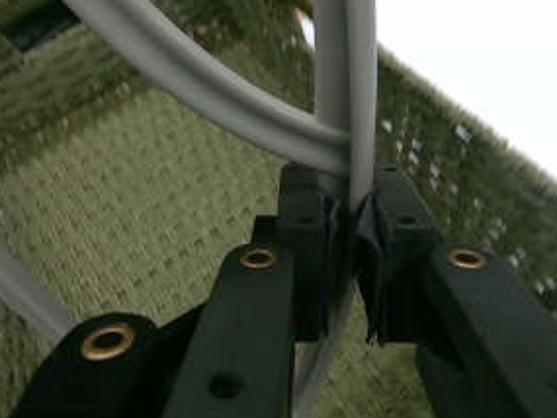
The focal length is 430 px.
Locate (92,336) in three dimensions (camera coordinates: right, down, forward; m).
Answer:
(-0.028, 0.019, 0.065)

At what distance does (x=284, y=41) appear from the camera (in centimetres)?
30.1

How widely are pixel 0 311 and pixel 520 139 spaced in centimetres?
36.0

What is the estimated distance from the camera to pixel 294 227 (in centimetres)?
8.3

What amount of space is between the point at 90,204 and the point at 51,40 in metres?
0.133

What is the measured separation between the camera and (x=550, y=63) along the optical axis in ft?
1.043

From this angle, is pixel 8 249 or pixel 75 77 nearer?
pixel 8 249

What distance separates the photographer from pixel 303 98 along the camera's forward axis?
1.049 feet

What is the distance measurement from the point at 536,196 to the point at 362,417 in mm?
148

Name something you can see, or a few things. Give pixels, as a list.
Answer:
- grey stem [346, 84]

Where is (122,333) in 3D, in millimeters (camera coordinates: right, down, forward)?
(-24, 19, 66)

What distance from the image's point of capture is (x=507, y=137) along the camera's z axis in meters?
0.293

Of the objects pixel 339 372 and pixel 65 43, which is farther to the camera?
pixel 65 43

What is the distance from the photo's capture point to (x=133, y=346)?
0.063 m

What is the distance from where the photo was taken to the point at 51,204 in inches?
13.43

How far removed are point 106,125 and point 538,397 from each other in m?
0.379

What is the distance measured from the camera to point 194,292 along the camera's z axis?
282mm

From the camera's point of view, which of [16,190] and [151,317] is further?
[16,190]
